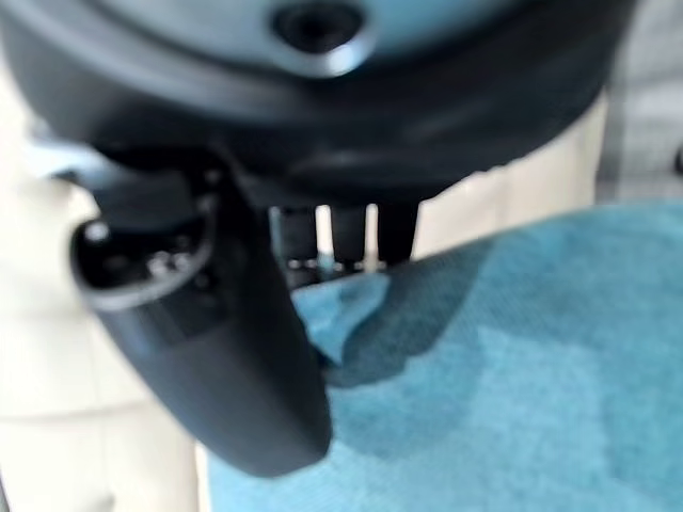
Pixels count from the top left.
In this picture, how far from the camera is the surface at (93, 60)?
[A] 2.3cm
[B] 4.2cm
B
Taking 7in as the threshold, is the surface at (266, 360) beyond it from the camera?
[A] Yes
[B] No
B
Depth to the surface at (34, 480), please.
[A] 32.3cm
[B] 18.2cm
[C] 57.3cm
C
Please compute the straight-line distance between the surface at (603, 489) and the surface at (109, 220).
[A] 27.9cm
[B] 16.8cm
B
